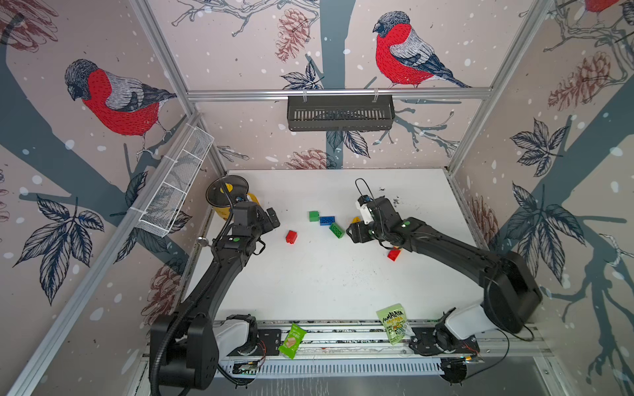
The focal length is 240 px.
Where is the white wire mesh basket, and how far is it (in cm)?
(184, 170), 92.1 cm
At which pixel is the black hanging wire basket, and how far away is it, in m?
(305, 112), 0.957 m
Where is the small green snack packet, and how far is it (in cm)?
(289, 347), 72.6 cm
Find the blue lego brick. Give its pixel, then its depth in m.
(324, 221), 1.015 m
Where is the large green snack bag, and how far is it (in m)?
(393, 317), 0.785 m
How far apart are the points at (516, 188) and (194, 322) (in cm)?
99.0
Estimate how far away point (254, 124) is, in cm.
108.4
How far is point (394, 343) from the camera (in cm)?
74.4
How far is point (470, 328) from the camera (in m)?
0.57
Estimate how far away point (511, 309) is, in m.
0.43
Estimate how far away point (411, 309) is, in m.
0.81
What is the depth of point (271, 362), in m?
0.72
